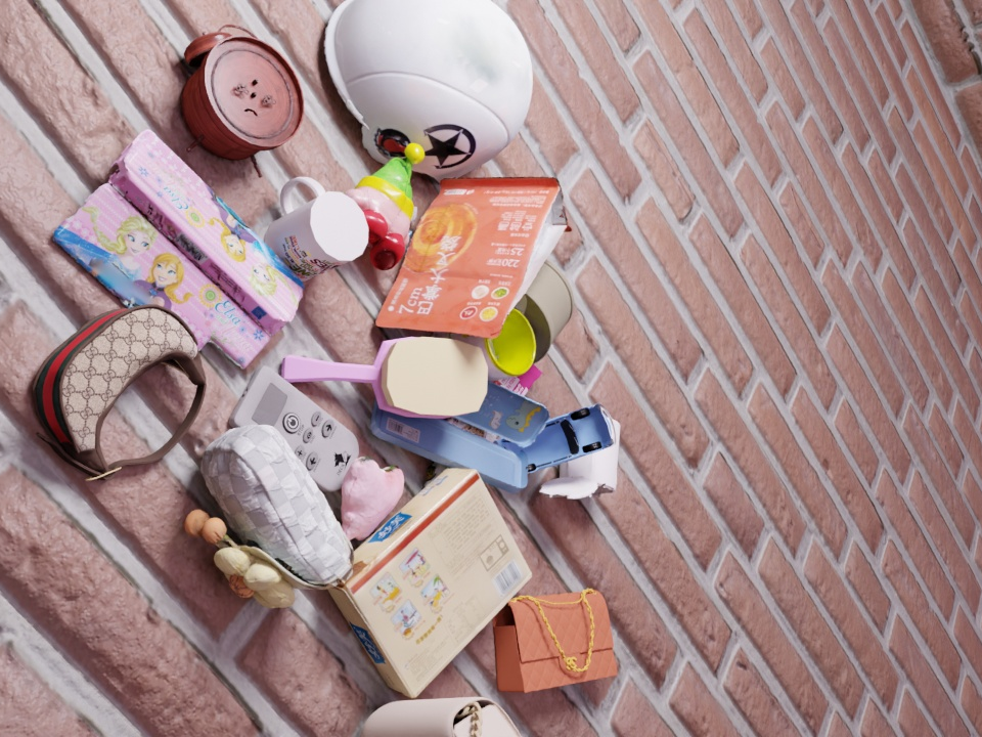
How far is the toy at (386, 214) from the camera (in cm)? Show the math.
Endpoints: (410, 142), (388, 270)
Physical size ≈ 15.0 cm
Size in the image = √((410 - 388)² + (270 - 142)²) = 130 px
Focal length ≈ 940 px
Distance = focal length × physical size / size in the image = 940 × 15.0 / 130 = 108.5 cm
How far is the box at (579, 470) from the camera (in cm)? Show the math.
Endpoints: (614, 419), (548, 496)
Physical size ≈ 13.1 cm
Size in the image = √((614 - 548)² + (496 - 419)²) = 101 px
Distance = focal length × physical size / size in the image = 940 × 13.1 / 101 = 121.9 cm
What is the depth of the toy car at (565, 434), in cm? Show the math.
Endpoints: (516, 455), (614, 421)
Physical size ≈ 12.8 cm
Size in the image = √((614 - 516)² + (455 - 421)²) = 104 px
Distance = focal length × physical size / size in the image = 940 × 12.8 / 104 = 115.7 cm
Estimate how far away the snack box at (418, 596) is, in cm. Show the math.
Endpoints: (361, 647), (499, 510)
Physical size ≈ 21.2 cm
Size in the image = √((499 - 361)² + (647 - 510)²) = 194 px
Distance = focal length × physical size / size in the image = 940 × 21.2 / 194 = 102.7 cm
